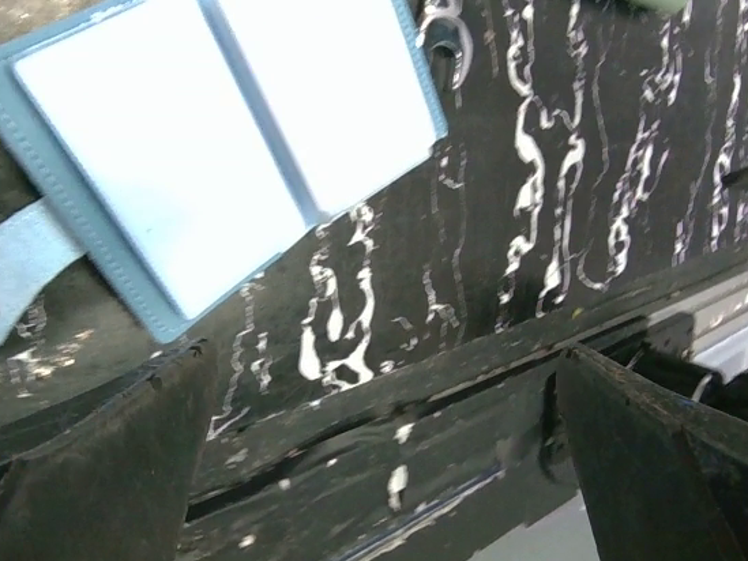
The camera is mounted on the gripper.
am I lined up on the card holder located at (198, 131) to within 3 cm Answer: No
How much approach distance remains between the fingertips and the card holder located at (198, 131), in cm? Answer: 8 cm
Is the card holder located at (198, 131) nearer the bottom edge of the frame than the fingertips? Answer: No
